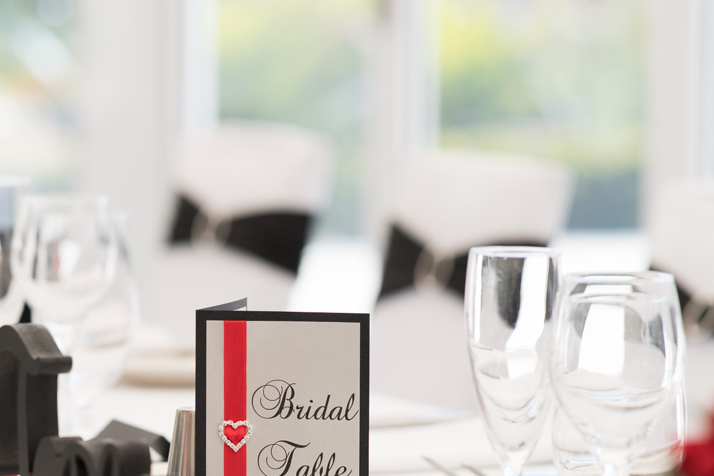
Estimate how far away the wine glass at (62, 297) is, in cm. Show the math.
Endpoints: (68, 194), (68, 434)
Physical size ≈ 17.5 cm
Size in the image = 434 − 194 = 240 px
Focal length ≈ 3720 px
Distance from the camera = focal length × physical size ÷ size in the image = 3720 × 17.5 ÷ 240 = 271.2 cm
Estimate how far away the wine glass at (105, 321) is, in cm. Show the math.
Endpoints: (126, 226), (61, 429)
Physical size ≈ 15.6 cm
Size in the image = √((126 − 61)² + (429 − 226)²) = 213 px
Distance from the camera = focal length × physical size ÷ size in the image = 3720 × 15.6 ÷ 213 = 272.5 cm
